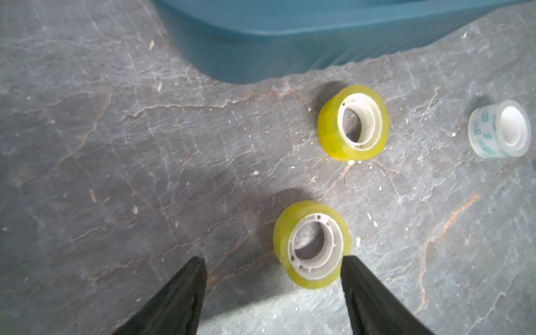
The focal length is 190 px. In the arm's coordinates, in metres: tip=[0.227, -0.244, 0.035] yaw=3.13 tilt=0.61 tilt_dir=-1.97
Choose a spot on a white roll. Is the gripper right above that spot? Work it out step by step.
White roll: pixel (492, 142)
Where the gripper would land: (260, 250)
Gap right in the image ≈ 0.202 m
Gap up in the image ≈ 0.070 m
Image right, in the arm's axes = (cos(yaw), sin(yaw)) = (cos(3.13), sin(3.13)) = (-1.000, 0.012)
Image up, in the arm's axes = (-sin(yaw), cos(yaw)) = (-0.012, -1.000)
Move = gap right × image right + gap up × image up = 0.202 × (-1.000, 0.012) + 0.070 × (-0.012, -1.000) = (-0.203, -0.068) m
Goal = tip + move = (0.227, -0.244) + (-0.203, -0.068) = (0.024, -0.312) m
Length of the move = √((-0.203)² + (-0.068)²) = 0.214 m
Lined up (within 0.02 m)? 0.214 ≥ 0.02, so no
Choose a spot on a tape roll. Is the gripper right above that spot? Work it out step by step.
Tape roll: pixel (315, 272)
Where the gripper would land: (260, 250)
Gap right in the image ≈ 0.031 m
Gap up in the image ≈ -0.011 m
Image right, in the arm's axes = (cos(yaw), sin(yaw)) = (cos(3.13), sin(3.13)) = (-1.000, 0.012)
Image up, in the arm's axes = (-sin(yaw), cos(yaw)) = (-0.012, -1.000)
Move = gap right × image right + gap up × image up = 0.031 × (-1.000, 0.012) + (-0.011) × (-0.012, -1.000) = (-0.031, 0.011) m
Goal = tip + move = (0.227, -0.244) + (-0.031, 0.011) = (0.196, -0.233) m
Length of the move = √((-0.031)² + 0.011²) = 0.033 m
Lined up (within 0.02 m)? 0.033 ≥ 0.02, so no
